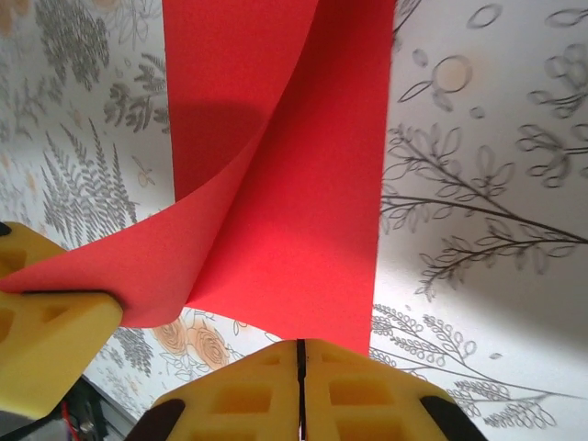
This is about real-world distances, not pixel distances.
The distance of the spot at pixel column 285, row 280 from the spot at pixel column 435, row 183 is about 2.8 inches.
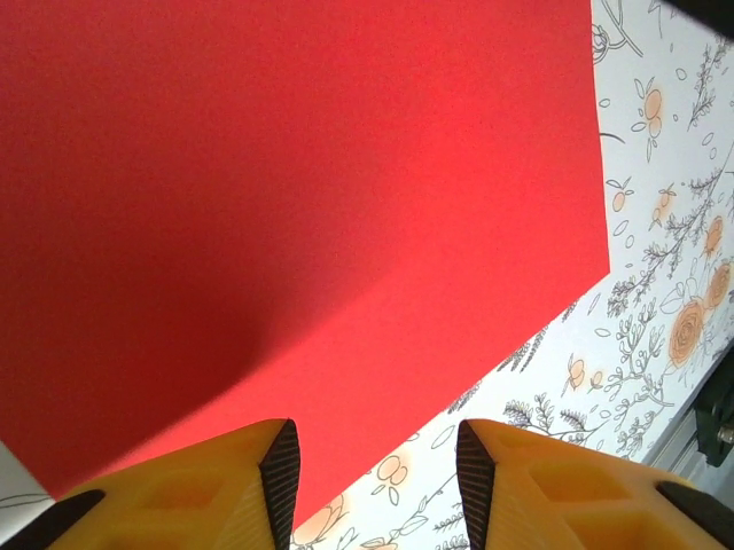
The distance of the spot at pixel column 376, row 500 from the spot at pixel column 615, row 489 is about 3.8 inches.
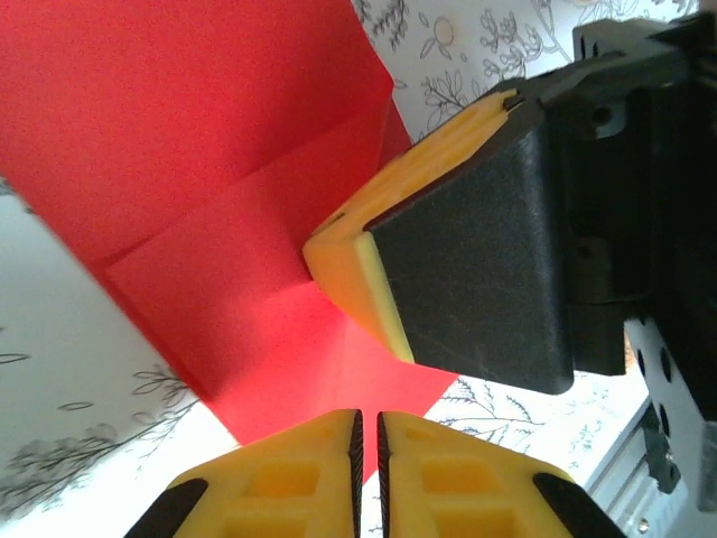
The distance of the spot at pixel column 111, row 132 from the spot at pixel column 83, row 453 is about 2.8 inches.
